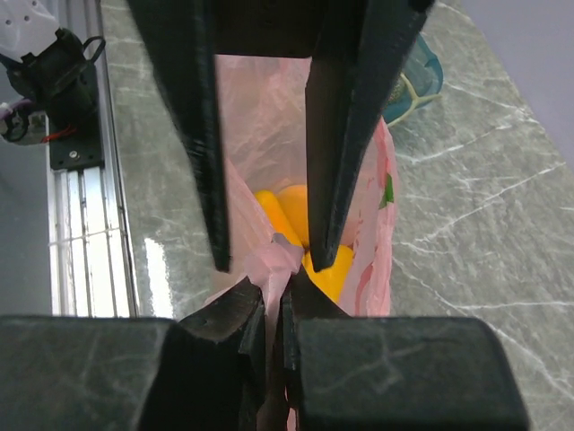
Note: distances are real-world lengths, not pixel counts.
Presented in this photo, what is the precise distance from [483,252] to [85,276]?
0.549 meters

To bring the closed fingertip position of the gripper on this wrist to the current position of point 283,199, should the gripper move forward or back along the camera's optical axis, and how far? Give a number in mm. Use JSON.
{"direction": "forward", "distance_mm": 278}

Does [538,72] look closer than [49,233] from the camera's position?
No

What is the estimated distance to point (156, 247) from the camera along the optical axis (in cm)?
47.1

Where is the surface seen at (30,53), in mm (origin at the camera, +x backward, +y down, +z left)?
(-396, -182, 299)

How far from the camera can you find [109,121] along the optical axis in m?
0.540

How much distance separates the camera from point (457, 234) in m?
0.521

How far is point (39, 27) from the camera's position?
39.0 centimetres

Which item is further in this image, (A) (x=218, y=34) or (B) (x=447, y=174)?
(B) (x=447, y=174)

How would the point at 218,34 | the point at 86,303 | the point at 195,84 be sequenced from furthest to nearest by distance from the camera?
the point at 86,303 > the point at 218,34 > the point at 195,84

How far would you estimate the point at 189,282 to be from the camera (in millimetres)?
457

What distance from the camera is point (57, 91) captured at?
0.447 meters

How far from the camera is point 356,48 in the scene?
0.082 m

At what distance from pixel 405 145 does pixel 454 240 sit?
0.554 ft

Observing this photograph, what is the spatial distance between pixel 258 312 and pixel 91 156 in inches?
20.23

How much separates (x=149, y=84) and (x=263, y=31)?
52.9 cm

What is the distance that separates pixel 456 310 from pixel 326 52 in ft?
1.519

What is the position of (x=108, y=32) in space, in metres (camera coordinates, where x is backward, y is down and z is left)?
(-0.613, -0.318, 0.327)

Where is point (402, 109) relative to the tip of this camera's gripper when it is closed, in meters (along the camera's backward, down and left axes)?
(-0.340, -0.164, -0.156)

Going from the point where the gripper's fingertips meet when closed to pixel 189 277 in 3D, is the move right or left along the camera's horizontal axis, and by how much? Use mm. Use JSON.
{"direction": "left", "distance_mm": 131}

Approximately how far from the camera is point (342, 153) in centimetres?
9.3

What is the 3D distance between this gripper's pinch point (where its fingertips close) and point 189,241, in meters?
0.356

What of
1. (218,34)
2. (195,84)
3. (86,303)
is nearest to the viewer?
(195,84)

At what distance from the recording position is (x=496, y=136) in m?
0.602

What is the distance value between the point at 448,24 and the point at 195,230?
64.1cm

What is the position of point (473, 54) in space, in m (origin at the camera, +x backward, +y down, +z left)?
(-0.676, -0.309, -0.347)
